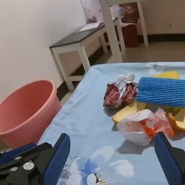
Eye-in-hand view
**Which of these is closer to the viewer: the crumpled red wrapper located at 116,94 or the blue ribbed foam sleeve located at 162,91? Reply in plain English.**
From the camera's viewpoint, the closer of the crumpled red wrapper located at 116,94 and the blue ribbed foam sleeve located at 162,91 is the blue ribbed foam sleeve.

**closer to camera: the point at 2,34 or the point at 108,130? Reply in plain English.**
Depth-wise, of the point at 2,34 and the point at 108,130, the nearer is the point at 108,130.

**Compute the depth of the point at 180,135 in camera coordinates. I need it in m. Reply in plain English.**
The photo places the point at 180,135 at a depth of 0.200m.

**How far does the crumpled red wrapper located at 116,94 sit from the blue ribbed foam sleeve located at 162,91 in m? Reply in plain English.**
From the blue ribbed foam sleeve located at 162,91 to the crumpled red wrapper located at 116,94 it is 0.091m.

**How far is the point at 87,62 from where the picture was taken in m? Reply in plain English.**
Looking through the camera, the point at 87,62 is about 1.151m away.

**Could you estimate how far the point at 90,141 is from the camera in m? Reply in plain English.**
The depth of the point at 90,141 is 0.255m.

